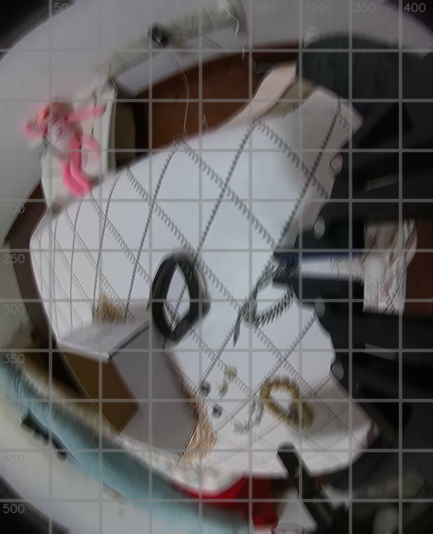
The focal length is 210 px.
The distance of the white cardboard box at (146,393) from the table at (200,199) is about 19.2 centimetres.
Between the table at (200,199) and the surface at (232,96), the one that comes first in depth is the table at (200,199).
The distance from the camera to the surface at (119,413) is 23.0 centimetres.
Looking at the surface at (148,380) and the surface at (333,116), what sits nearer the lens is the surface at (333,116).
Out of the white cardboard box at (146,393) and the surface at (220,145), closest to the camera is the surface at (220,145).
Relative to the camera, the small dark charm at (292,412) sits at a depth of 19.2 centimetres.
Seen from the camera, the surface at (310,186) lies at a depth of 13.8 centimetres.
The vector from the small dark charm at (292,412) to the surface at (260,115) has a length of 34.3 centimetres.
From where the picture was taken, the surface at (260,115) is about 17.9 centimetres away.
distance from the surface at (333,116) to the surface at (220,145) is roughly 9.9 centimetres
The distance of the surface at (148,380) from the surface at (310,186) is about 23.1 centimetres.
